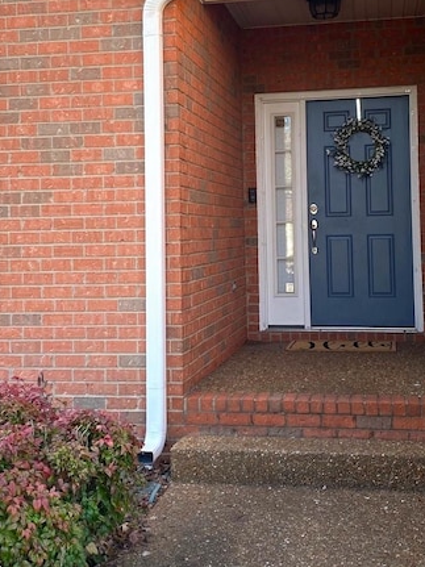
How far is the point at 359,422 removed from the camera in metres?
4.36

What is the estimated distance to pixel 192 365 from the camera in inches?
190

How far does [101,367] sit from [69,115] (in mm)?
1614

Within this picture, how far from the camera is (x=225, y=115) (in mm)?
5886

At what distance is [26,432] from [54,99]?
256 cm

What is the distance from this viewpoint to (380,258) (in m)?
6.39

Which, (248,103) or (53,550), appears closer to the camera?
(53,550)

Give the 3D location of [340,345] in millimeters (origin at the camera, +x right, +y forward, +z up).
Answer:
(1037, 6104, -492)

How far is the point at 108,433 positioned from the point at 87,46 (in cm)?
256

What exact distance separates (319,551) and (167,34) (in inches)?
119

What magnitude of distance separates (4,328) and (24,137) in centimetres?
124

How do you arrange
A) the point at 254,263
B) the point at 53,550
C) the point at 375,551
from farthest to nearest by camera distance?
the point at 254,263, the point at 375,551, the point at 53,550

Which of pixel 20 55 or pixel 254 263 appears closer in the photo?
pixel 20 55

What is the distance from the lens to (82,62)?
4.62m

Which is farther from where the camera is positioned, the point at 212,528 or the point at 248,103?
the point at 248,103

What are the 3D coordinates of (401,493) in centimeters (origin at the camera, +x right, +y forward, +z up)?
(100, 404, -110)

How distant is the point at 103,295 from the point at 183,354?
24.7 inches

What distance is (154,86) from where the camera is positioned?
14.7 ft

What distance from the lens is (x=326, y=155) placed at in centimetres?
642

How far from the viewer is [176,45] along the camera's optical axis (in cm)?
451

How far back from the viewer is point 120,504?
3166 millimetres

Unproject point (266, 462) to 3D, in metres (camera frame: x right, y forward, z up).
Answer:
(0.30, 4.23, -0.98)

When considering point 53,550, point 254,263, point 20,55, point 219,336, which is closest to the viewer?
point 53,550
